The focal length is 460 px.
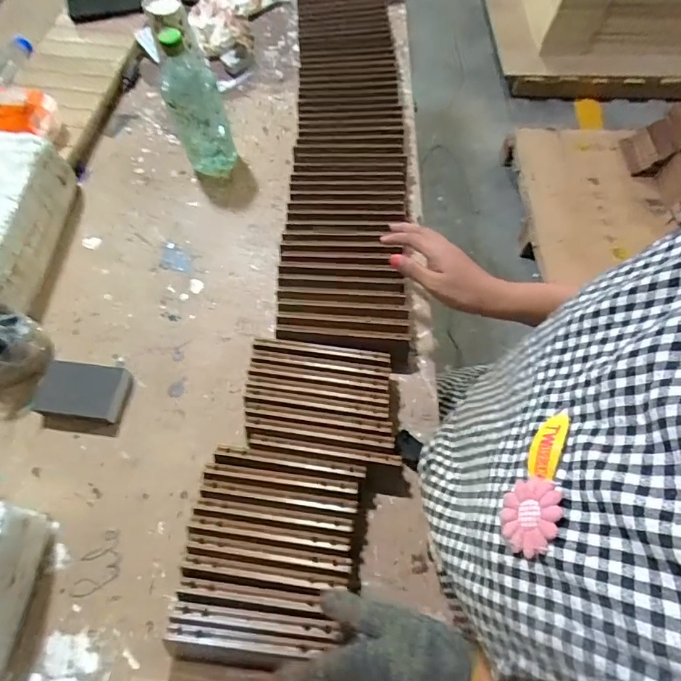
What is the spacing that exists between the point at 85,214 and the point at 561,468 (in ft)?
2.656

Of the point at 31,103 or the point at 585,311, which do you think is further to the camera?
the point at 31,103

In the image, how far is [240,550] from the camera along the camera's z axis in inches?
18.88

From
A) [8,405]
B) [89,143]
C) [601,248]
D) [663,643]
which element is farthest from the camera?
[601,248]

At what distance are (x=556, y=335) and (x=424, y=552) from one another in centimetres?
31.7

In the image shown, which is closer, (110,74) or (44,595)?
(44,595)

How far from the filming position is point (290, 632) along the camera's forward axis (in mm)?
443

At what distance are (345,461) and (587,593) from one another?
33.4 centimetres

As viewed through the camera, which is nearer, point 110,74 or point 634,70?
point 110,74

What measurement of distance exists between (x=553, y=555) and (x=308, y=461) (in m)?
0.332

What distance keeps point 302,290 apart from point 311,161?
0.837 ft

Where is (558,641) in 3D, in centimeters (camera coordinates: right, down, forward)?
(9.6, 13.3, 20.3)

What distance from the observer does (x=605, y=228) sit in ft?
5.514

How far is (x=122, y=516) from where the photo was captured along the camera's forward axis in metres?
0.535

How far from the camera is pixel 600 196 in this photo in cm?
169.9

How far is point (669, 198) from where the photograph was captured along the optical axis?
1.687 m

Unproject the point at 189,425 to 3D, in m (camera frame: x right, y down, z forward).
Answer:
(-0.193, 0.109, 0.586)

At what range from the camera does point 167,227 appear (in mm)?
745

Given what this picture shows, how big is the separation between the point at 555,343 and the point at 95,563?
52.7cm

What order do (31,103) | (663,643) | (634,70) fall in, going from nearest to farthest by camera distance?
(663,643) → (31,103) → (634,70)

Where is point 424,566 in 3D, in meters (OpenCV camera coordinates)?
(0.090, 0.244, 0.497)

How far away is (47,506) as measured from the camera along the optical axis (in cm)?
54.1

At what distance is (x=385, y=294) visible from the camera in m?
0.609
